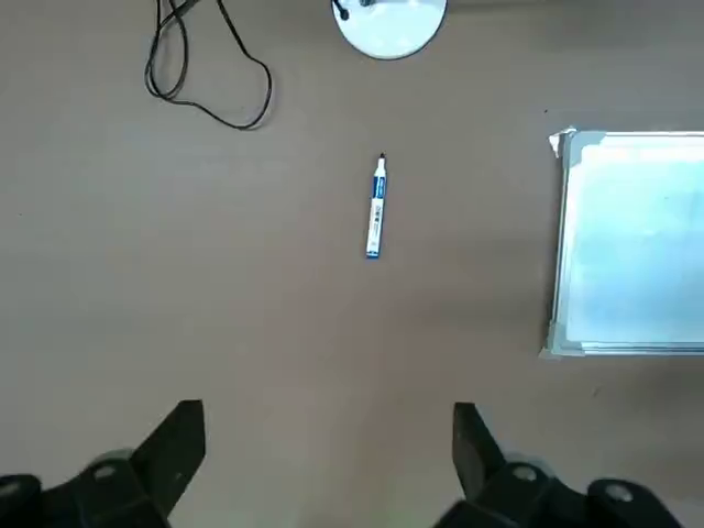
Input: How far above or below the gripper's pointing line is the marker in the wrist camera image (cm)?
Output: Up 12.2 cm.
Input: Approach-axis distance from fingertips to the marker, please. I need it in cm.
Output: 41.6 cm.
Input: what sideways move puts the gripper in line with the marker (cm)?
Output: Right 3.5 cm.
